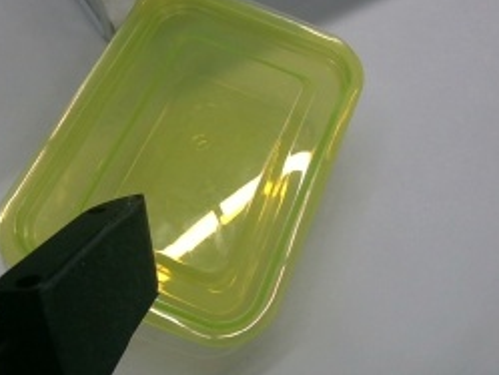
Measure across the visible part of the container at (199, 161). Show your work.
True size: about 10.8 cm
Opposite edges: (69, 107), (314, 211)
Apparent size = sqrt((314 - 69)^2 + (211 - 107)^2) = 266 px
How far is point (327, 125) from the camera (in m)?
0.200
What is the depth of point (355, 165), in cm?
24.1
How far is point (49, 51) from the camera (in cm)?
23.6
